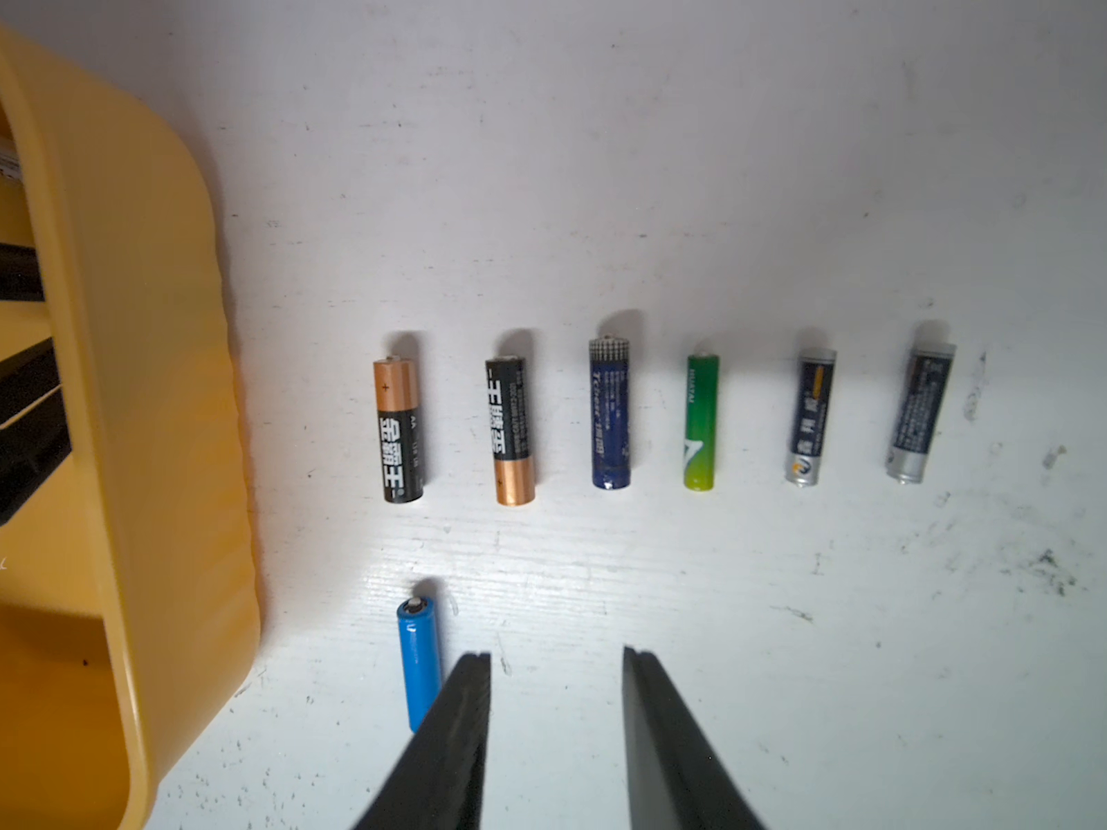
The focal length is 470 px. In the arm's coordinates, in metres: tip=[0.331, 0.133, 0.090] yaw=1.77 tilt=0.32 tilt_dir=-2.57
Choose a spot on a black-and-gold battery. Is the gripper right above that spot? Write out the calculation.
Black-and-gold battery: at (506, 370)
Spot straight below the gripper: (576, 521)
Offset right in the image ≈ -0.023 m
Offset up in the image ≈ 0.053 m
Image right, in the arm's axes = (cos(yaw), sin(yaw)) = (cos(1.77), sin(1.77)) = (-0.198, 0.980)
Image up, in the arm's axes = (-sin(yaw), cos(yaw)) = (-0.980, -0.198)
Move = offset right * image right + offset up * image up = -0.023 * (-0.198, 0.980) + 0.053 * (-0.980, -0.198) = (-0.047, -0.033) m
Goal = tip + move = (0.331, 0.133) + (-0.047, -0.033) = (0.284, 0.100) m
Distance to move = sqrt((-0.047)^2 + (-0.033)^2) = 0.057 m
Lined up (within 0.02 m)? 0.057 >= 0.02, so no
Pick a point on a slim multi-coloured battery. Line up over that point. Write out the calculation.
Slim multi-coloured battery: at (930, 355)
Spot straight below the gripper: (576, 521)
Offset right in the image ≈ 0.109 m
Offset up in the image ≈ 0.059 m
Image right, in the arm's axes = (cos(yaw), sin(yaw)) = (cos(1.77), sin(1.77)) = (-0.198, 0.980)
Image up, in the arm's axes = (-sin(yaw), cos(yaw)) = (-0.980, -0.198)
Move = offset right * image right + offset up * image up = 0.109 * (-0.198, 0.980) + 0.059 * (-0.980, -0.198) = (-0.079, 0.095) m
Goal = tip + move = (0.331, 0.133) + (-0.079, 0.095) = (0.252, 0.228) m
Distance to move = sqrt((-0.079)^2 + 0.095^2) = 0.124 m
Lined up before moving (within 0.02 m)? 0.124 >= 0.02, so no
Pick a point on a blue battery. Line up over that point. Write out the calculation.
Blue battery: at (607, 350)
Spot straight below the gripper: (576, 521)
Offset right in the image ≈ 0.010 m
Offset up in the image ≈ 0.059 m
Image right, in the arm's axes = (cos(yaw), sin(yaw)) = (cos(1.77), sin(1.77)) = (-0.198, 0.980)
Image up, in the arm's axes = (-sin(yaw), cos(yaw)) = (-0.980, -0.198)
Move = offset right * image right + offset up * image up = 0.010 * (-0.198, 0.980) + 0.059 * (-0.980, -0.198) = (-0.060, -0.002) m
Goal = tip + move = (0.331, 0.133) + (-0.060, -0.002) = (0.271, 0.131) m
Distance to move = sqrt((-0.060)^2 + (-0.002)^2) = 0.060 m
Lined up before moving (within 0.02 m)? 0.060 >= 0.02, so no
